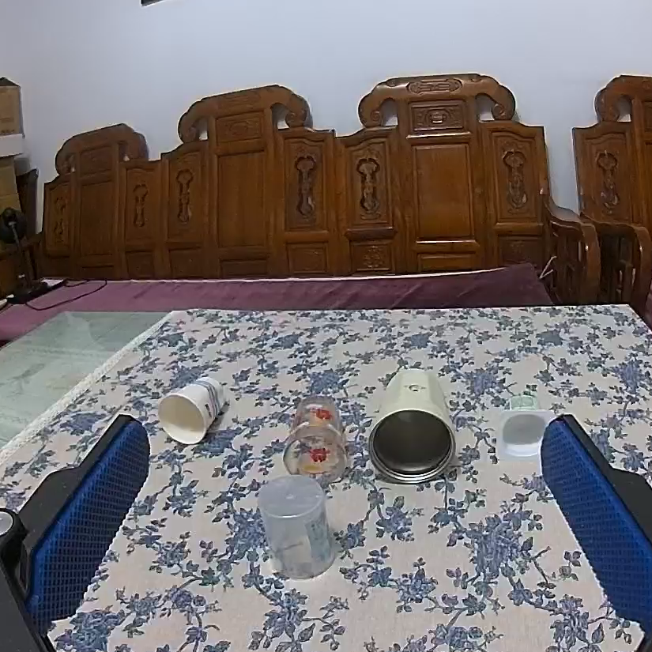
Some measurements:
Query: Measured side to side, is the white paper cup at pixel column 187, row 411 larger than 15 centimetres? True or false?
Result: False.
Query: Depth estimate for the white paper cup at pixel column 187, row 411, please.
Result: 579 millimetres.
